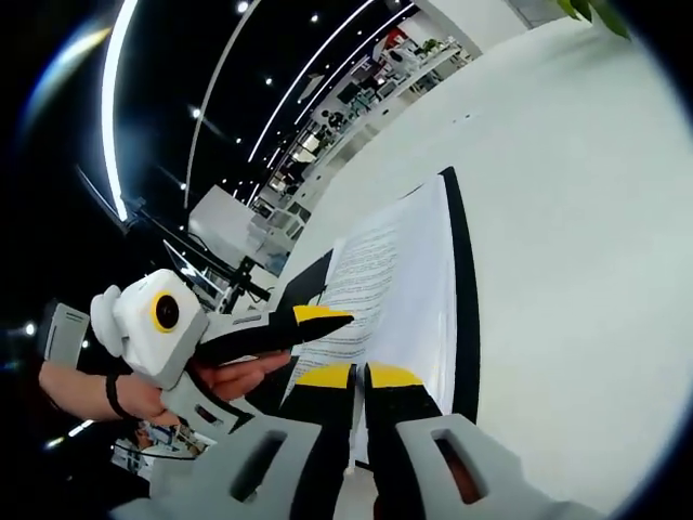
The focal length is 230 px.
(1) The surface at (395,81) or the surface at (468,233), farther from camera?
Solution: I think the surface at (395,81).
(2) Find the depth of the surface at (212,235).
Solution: Looks like 392 centimeters.
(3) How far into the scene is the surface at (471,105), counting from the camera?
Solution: 31 centimeters from the camera.
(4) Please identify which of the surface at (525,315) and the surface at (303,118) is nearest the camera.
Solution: The surface at (525,315) is nearer the lens.
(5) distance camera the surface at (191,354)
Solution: Approximately 13 centimeters.
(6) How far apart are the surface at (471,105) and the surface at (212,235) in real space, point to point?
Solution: Around 475 centimeters.
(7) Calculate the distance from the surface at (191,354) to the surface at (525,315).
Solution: 23 centimeters
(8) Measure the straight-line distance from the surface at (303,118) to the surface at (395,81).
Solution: 292 centimeters
